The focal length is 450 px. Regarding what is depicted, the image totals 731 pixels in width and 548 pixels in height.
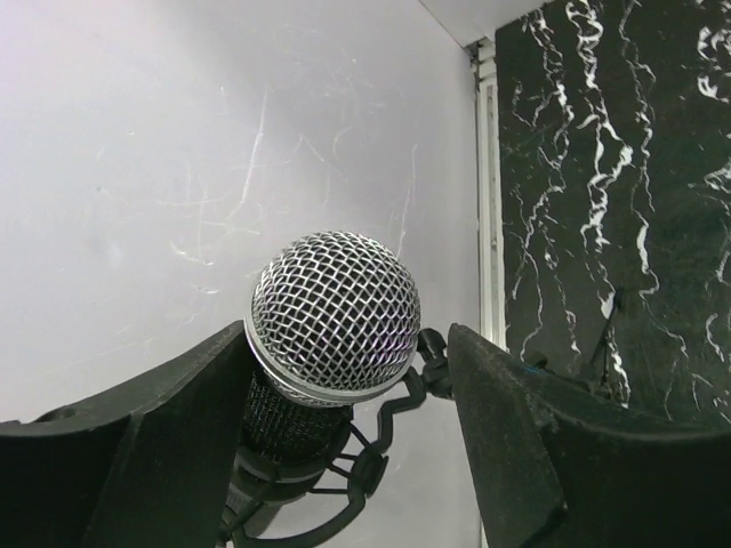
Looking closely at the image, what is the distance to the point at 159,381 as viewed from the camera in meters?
0.09

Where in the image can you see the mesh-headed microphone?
(334, 308)

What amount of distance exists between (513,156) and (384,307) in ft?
1.64

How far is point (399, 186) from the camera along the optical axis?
496mm

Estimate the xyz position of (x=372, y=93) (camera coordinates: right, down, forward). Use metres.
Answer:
(0.017, -0.199, 0.481)

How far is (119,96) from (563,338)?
0.46 metres

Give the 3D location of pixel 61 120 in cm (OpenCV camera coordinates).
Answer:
(-17.1, -9.1, 25.6)

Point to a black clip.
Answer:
(383, 451)

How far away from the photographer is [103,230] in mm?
265

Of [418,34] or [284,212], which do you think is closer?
[284,212]

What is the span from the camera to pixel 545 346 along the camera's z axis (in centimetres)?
48.6

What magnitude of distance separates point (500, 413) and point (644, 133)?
0.49 metres

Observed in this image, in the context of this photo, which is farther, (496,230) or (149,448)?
(496,230)

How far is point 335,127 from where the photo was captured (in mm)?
429

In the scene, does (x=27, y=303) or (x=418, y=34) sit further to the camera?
(x=418, y=34)

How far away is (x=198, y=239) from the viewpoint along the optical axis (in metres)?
0.31

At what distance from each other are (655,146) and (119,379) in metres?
0.52

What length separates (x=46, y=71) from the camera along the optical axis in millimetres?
253

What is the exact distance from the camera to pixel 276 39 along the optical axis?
38.8cm
